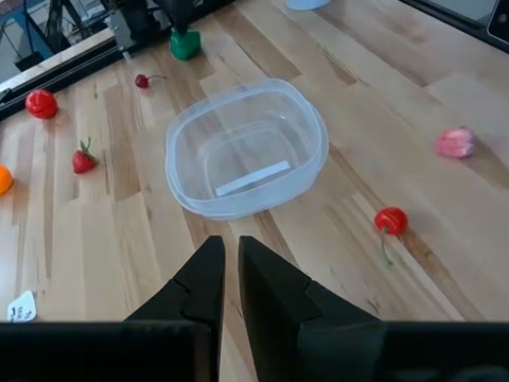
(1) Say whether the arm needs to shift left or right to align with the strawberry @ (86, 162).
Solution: left
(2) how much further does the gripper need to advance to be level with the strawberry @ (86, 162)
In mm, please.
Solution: 381 millimetres
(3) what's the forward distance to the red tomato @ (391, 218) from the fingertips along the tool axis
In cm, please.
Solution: 17.1 centimetres
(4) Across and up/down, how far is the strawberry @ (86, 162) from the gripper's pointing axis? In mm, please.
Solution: 182 millimetres to the left, 70 millimetres down
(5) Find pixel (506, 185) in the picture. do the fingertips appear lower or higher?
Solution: lower
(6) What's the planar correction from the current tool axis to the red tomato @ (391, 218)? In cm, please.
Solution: 14.9 centimetres to the right, 6.3 centimetres down
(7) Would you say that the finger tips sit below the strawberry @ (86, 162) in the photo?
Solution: yes
